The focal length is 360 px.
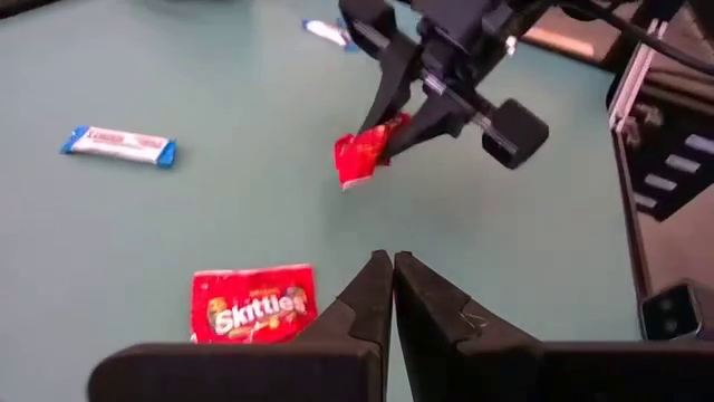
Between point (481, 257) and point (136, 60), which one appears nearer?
point (481, 257)

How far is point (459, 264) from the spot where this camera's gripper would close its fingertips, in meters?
0.207

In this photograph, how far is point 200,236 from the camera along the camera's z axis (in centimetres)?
27.7

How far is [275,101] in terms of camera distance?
0.402 metres

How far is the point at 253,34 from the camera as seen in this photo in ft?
1.616

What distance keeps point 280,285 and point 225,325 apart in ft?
0.145

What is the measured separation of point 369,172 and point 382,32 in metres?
0.110

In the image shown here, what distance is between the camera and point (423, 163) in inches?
14.74

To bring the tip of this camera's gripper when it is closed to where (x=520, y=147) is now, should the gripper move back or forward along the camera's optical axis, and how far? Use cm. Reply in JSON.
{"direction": "forward", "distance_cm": 13.0}

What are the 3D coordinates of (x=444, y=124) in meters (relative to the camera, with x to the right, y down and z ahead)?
(0.063, -0.060, 0.271)

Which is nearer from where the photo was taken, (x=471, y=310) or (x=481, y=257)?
(x=471, y=310)

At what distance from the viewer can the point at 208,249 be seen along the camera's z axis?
27.1cm

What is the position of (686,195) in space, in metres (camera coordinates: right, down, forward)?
(0.548, -0.015, 0.599)

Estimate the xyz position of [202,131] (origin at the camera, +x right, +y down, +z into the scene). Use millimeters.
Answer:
(-154, -72, 352)

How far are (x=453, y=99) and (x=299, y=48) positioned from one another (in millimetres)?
306

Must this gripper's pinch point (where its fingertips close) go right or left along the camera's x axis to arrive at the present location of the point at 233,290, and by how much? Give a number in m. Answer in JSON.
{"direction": "left", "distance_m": 0.097}

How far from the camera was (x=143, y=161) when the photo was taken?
0.314 metres

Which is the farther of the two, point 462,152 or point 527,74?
point 527,74

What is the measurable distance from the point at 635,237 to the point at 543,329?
165mm

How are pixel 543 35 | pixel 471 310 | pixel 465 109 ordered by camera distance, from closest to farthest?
1. pixel 471 310
2. pixel 465 109
3. pixel 543 35

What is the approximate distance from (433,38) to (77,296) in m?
0.297

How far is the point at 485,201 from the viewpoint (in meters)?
0.354

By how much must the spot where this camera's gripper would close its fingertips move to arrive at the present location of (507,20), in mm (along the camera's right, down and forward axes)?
(76, -127, 100)

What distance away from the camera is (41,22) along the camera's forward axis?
428 millimetres

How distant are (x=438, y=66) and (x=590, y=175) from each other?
270mm

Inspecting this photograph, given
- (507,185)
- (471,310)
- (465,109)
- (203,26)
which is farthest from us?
(203,26)

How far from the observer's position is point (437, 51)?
0.838 ft
